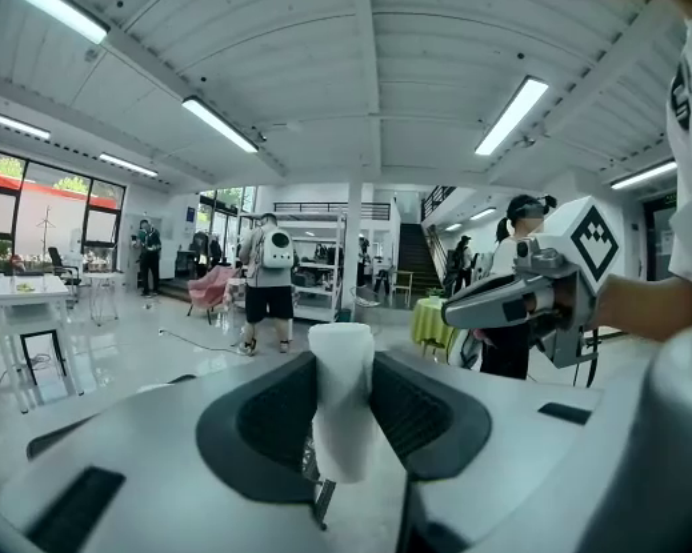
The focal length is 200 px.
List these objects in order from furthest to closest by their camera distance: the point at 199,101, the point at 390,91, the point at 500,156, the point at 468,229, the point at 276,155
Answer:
1. the point at 468,229
2. the point at 276,155
3. the point at 500,156
4. the point at 390,91
5. the point at 199,101

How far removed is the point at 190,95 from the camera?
1.282 meters

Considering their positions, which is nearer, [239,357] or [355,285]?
[239,357]

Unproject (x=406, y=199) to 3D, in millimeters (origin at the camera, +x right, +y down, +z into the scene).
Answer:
(1427, -1813, 4409)

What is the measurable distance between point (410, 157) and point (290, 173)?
7.483 feet

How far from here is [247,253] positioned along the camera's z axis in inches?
76.44

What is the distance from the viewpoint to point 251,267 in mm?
1956

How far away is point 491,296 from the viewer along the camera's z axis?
0.162 m

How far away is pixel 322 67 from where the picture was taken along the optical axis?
1.237 meters

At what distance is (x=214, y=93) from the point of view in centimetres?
142.6

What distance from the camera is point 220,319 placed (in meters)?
3.015

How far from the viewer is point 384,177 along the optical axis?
3.338m

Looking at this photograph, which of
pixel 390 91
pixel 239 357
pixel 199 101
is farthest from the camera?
pixel 239 357

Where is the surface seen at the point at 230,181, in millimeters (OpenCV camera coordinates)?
(-2569, -2031, 3752)

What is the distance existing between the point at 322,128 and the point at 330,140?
305mm

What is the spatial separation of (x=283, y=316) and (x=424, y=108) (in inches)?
110.90

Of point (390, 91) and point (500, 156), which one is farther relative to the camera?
point (500, 156)

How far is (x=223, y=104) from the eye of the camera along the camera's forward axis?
163.2 cm

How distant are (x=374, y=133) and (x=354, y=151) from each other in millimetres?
817

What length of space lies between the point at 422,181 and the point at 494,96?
199.0 cm

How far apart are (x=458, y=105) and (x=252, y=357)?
354.9cm

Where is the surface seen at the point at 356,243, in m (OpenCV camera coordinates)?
(0.189, -0.591, 3.524)

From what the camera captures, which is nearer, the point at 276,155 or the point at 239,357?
the point at 239,357
